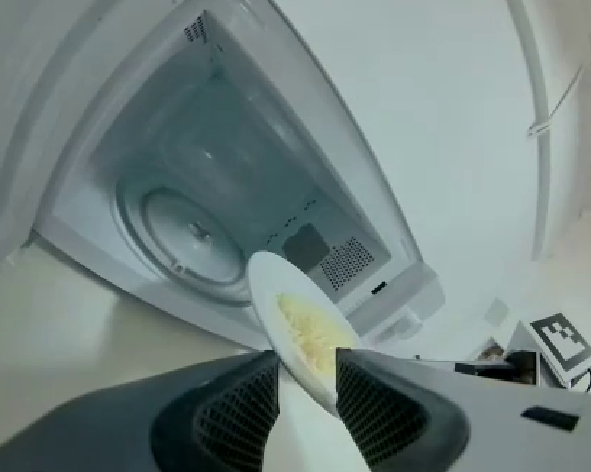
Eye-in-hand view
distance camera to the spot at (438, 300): 27.6cm
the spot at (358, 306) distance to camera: 27.6cm
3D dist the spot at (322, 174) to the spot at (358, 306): 22.8cm
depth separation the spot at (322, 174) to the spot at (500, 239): 57.5cm
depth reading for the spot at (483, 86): 53.1cm
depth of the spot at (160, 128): 31.0cm
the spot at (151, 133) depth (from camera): 30.0cm
